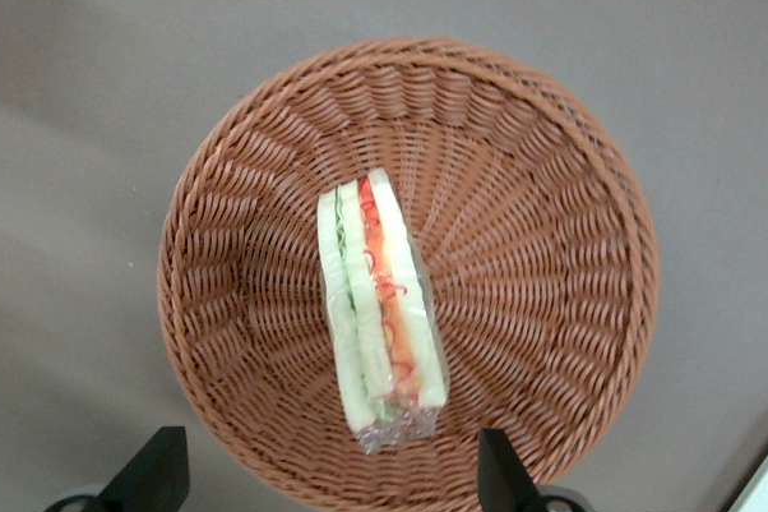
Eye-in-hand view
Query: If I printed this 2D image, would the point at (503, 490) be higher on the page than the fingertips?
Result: No.
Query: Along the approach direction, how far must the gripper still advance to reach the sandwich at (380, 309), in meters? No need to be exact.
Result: About 0.08 m along the axis.
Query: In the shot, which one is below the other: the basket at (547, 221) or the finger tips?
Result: The finger tips appear below the basket at (547, 221) in the shot.
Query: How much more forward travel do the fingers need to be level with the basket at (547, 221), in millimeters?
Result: Approx. 167 mm.
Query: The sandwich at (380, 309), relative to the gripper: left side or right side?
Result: Going by the photo, right.
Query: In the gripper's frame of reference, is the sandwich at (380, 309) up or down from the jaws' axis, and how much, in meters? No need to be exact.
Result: Go 0.02 m up.
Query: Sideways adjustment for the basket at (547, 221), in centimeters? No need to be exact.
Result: 13 cm right.
